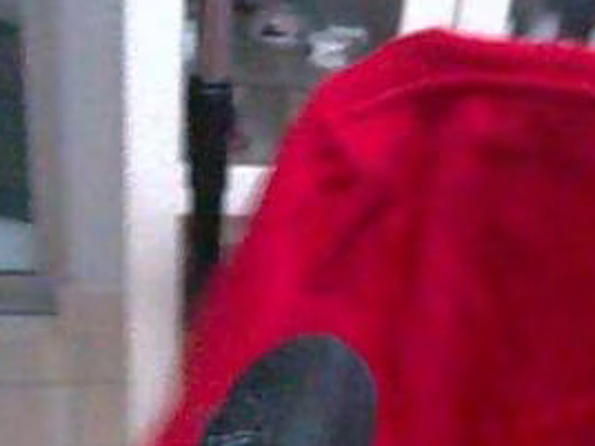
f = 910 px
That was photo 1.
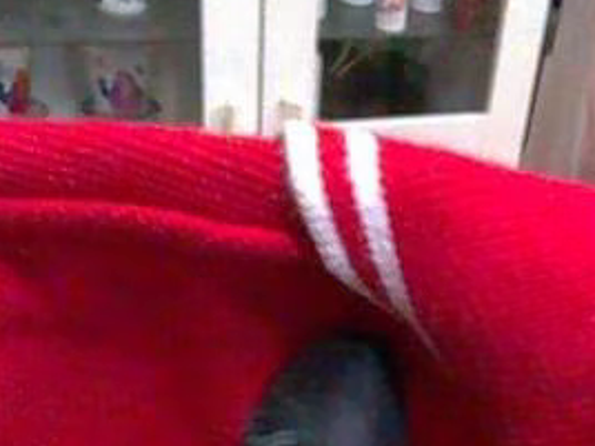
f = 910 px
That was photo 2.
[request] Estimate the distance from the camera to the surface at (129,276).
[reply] The camera is separated from the surface at (129,276) by 3.9 in.
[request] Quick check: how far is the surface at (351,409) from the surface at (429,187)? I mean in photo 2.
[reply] The actual distance between the surface at (351,409) and the surface at (429,187) is close to 0.8 in.
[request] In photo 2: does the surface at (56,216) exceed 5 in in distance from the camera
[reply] no
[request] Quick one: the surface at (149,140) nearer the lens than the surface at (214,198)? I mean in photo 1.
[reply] no
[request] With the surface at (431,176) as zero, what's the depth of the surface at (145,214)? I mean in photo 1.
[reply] Taking the surface at (431,176) as the reference, the surface at (145,214) is farther away by 32.2 in.
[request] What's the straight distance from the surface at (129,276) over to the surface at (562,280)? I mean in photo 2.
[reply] Measured in 3D, the distance from the surface at (129,276) to the surface at (562,280) is 1.9 in.
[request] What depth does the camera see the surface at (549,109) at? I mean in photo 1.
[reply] The camera sees the surface at (549,109) at a depth of 9.2 in.
